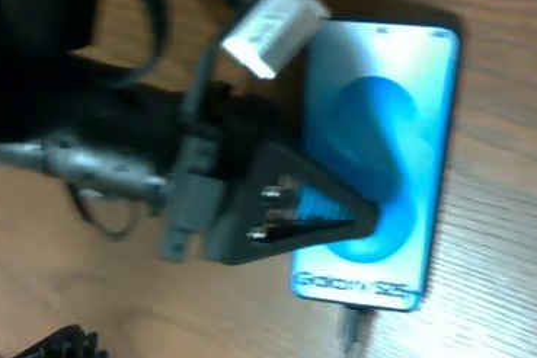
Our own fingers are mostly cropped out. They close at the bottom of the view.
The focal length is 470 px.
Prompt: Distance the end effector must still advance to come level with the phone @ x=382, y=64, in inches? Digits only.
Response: 6.8

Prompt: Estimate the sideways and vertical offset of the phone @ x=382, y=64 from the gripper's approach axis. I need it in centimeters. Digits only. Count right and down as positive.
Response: 3.5, -2.3

